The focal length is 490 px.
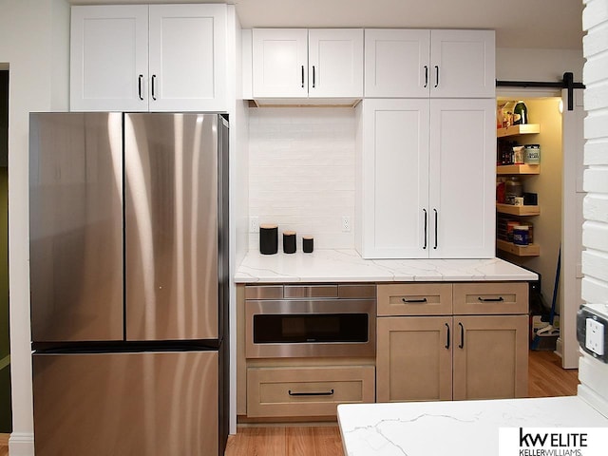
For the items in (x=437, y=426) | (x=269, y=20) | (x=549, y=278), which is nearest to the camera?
(x=437, y=426)

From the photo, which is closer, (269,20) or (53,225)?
(53,225)

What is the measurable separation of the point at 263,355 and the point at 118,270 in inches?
36.4

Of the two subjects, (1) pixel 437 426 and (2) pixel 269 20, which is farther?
(2) pixel 269 20

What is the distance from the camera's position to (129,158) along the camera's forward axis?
2363mm

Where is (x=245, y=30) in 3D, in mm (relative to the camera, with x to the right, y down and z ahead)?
(-370, -1247, 3086)

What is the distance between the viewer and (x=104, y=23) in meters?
2.73

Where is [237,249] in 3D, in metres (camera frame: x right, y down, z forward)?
(-0.39, 0.13, 2.87)

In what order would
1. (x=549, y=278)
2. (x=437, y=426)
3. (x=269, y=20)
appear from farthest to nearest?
(x=549, y=278), (x=269, y=20), (x=437, y=426)

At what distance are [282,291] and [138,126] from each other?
44.9 inches

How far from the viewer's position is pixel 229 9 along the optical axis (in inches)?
107

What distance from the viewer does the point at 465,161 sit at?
10.3 ft

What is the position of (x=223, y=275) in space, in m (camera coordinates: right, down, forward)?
(-0.42, 0.25, 2.56)

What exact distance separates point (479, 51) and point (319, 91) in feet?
3.42

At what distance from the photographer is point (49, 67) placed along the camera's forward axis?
2.56m

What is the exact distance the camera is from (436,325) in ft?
8.98

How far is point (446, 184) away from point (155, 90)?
1.86 m

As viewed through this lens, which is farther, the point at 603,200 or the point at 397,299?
the point at 397,299

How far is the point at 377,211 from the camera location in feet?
10.3

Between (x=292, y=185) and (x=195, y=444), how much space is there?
181 cm

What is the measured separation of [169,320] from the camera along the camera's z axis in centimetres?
241

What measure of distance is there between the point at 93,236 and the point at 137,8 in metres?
1.32

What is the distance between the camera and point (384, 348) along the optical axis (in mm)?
2736
